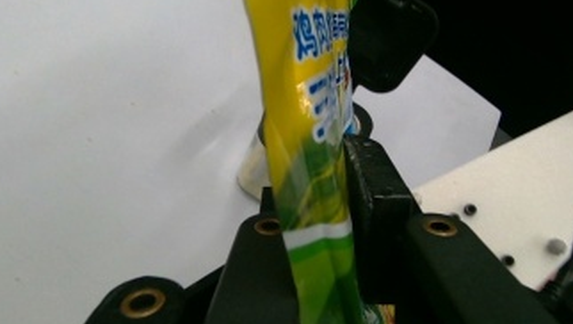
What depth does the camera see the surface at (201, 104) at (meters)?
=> 0.351 m.
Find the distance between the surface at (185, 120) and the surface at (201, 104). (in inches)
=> 1.0 in.
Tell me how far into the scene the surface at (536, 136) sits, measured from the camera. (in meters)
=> 0.144 m.
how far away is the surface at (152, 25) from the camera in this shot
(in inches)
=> 15.0 in.
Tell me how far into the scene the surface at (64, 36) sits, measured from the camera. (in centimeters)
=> 34.0 cm.
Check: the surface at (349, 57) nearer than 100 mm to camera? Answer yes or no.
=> No.
